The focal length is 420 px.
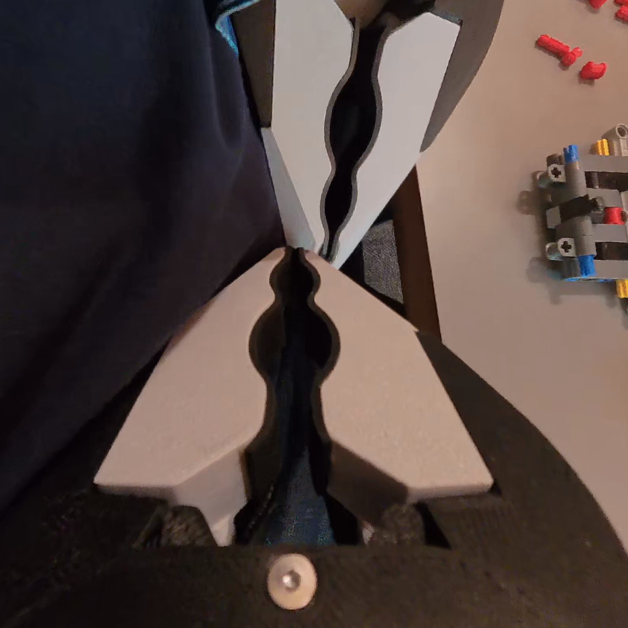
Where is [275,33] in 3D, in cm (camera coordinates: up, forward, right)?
(8.3, 11.9, -1.2)

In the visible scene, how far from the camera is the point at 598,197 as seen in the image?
0.552 ft

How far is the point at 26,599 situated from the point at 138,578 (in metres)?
0.015

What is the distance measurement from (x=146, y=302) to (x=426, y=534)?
64mm

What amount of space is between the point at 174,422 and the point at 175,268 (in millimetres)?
34

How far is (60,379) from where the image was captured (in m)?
0.068

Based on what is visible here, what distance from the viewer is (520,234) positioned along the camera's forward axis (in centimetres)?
18.6

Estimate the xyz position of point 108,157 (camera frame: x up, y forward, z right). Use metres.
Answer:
(0.028, 0.071, -0.037)

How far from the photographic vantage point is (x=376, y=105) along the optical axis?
13.8 centimetres

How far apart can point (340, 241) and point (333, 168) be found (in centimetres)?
2.7

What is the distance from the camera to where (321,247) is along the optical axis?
0.504ft

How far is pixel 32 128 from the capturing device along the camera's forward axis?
5.9 centimetres

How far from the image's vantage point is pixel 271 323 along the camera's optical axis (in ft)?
0.334

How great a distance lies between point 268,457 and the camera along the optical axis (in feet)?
0.247

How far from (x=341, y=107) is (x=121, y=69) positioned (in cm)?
12.3

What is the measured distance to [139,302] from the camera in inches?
3.23

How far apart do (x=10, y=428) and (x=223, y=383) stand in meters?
0.034

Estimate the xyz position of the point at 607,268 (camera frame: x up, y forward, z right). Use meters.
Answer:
(0.020, 0.179, 0.121)
